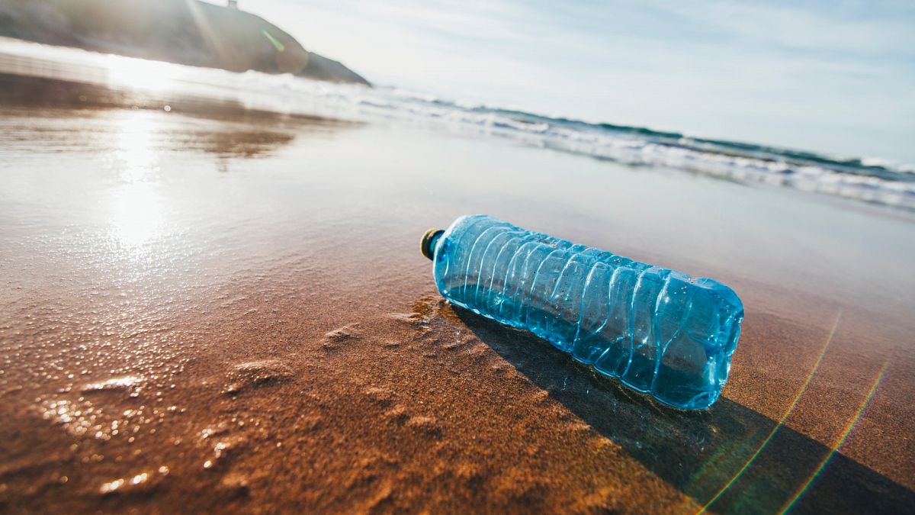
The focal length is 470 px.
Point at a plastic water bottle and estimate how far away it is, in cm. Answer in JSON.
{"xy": [595, 305], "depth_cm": 38.6}
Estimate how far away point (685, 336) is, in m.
0.347
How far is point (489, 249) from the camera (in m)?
0.449
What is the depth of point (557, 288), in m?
0.403
